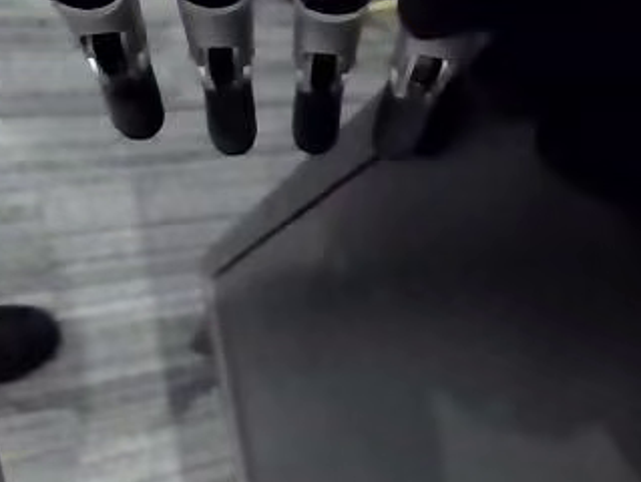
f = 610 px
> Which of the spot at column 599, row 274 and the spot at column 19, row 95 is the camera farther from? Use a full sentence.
Comparing how far the spot at column 599, row 274 and the spot at column 19, row 95 are from the camera, the farther is the spot at column 19, row 95.
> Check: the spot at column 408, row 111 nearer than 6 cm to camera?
No.
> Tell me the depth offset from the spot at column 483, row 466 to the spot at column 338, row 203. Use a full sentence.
Depth-wise, the spot at column 338, row 203 exceeds the spot at column 483, row 466 by 4.1 cm.
